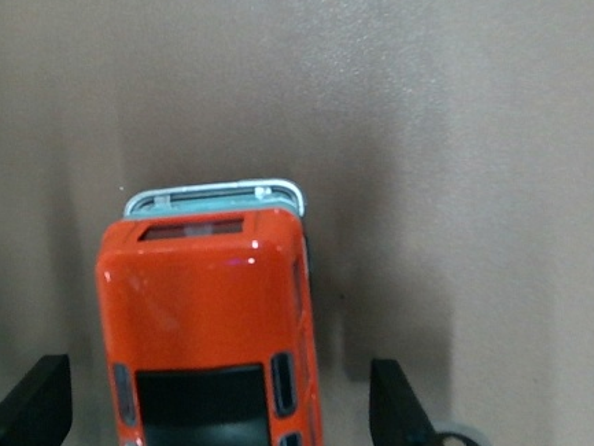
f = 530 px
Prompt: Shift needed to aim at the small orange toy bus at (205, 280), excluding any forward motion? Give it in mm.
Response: 1 mm to the left; 46 mm up.

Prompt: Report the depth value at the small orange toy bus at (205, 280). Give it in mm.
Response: Approximately 105 mm.

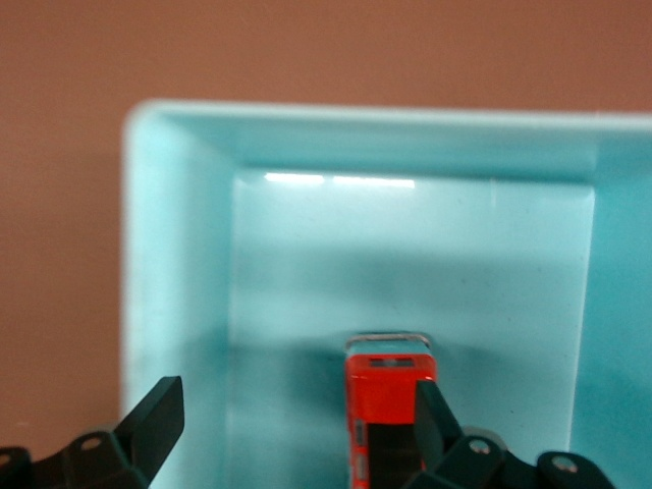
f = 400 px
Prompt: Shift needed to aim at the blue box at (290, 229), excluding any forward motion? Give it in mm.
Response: 12 mm to the left; 60 mm up.

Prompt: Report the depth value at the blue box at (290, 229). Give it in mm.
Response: Approximately 249 mm.

